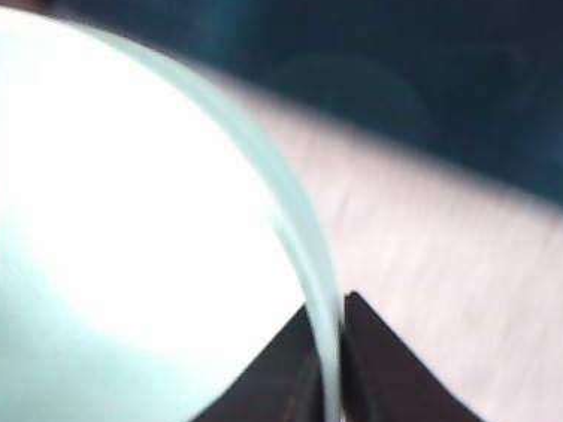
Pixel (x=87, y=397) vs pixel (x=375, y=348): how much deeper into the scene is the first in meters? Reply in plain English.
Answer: Just about 0.067 m.
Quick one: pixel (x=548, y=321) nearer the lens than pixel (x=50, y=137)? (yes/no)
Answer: no
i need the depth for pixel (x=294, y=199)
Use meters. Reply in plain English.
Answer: About 0.113 m from the camera.
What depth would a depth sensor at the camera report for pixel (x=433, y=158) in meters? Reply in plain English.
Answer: The camera is 0.244 m from pixel (x=433, y=158).
